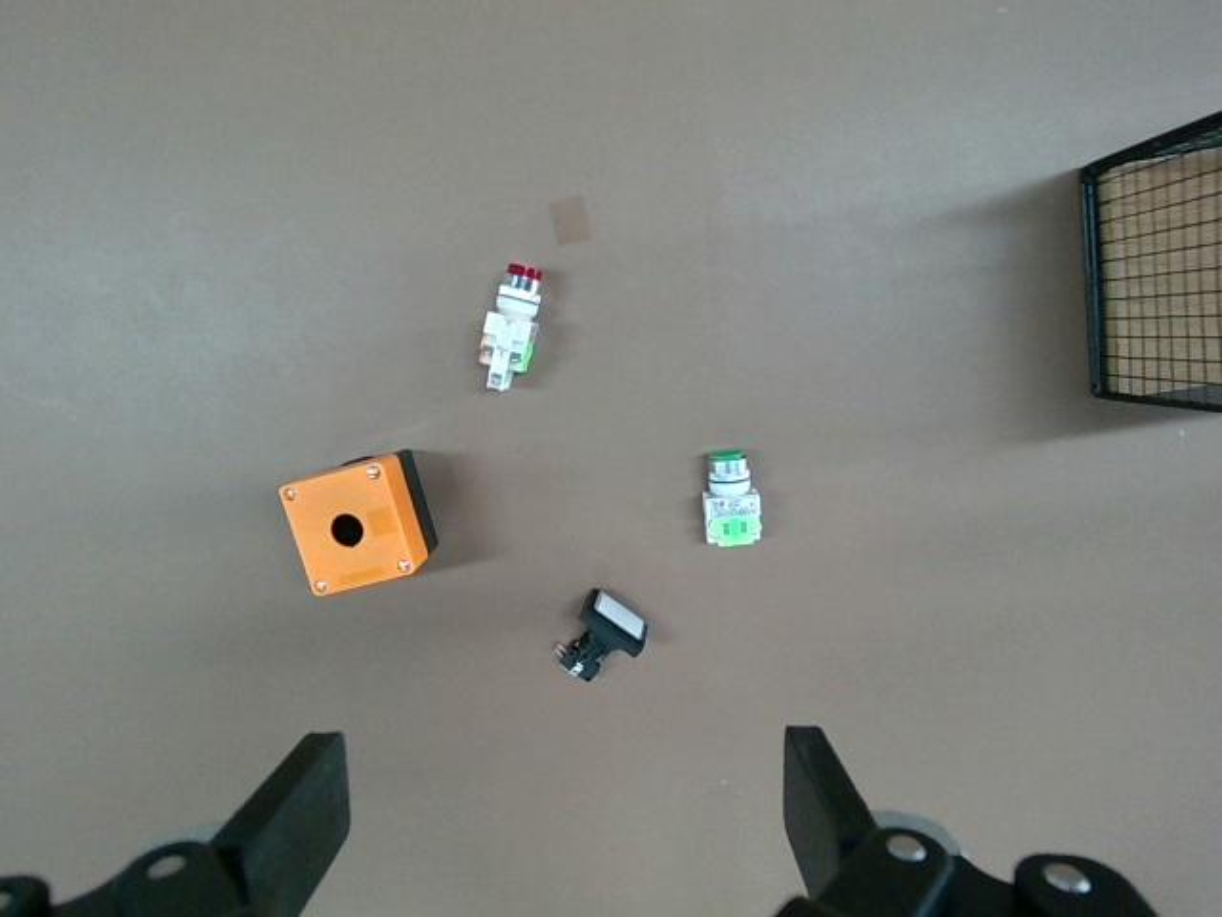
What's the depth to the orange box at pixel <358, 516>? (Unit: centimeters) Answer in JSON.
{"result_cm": 46.7}
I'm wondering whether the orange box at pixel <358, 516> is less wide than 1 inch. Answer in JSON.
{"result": false}
